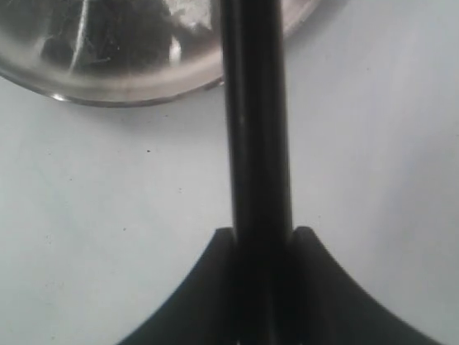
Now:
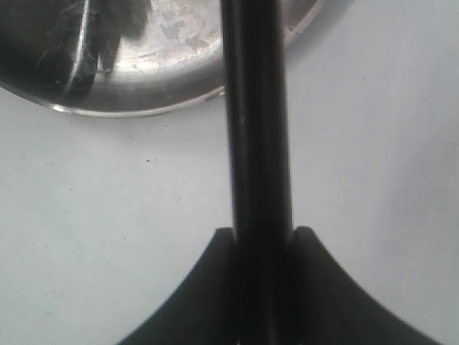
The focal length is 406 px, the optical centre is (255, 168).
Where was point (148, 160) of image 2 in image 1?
[148, 151]
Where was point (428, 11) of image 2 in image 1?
[433, 0]
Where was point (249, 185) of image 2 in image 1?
moved
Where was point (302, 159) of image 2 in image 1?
[304, 150]
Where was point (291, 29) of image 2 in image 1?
[294, 17]
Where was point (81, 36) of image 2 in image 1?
[81, 24]
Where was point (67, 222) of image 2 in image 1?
[66, 213]
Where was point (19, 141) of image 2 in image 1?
[18, 131]
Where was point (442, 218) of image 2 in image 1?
[446, 210]
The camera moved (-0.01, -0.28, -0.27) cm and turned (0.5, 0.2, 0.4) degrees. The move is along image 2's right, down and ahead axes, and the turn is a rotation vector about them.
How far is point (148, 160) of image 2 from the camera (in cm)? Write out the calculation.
Same point in image 1: (148, 151)
Lens distortion: small
Corrected for the turn = (148, 151) rotated by (-0.5, -0.2, -0.4) degrees = (146, 155)
Disparity in y = 155 - 160 = -5 px, too small to triangulate
Depth by eye: about 24.0 cm
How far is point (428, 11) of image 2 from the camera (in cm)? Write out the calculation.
Same point in image 1: (433, 0)
Lens distortion: small
Corrected for the turn = (433, 0) rotated by (-0.5, -0.2, -0.4) degrees = (430, 3)
Disparity in y = 3 - 11 = -8 px, too small to triangulate
Depth by eye: about 20.7 cm
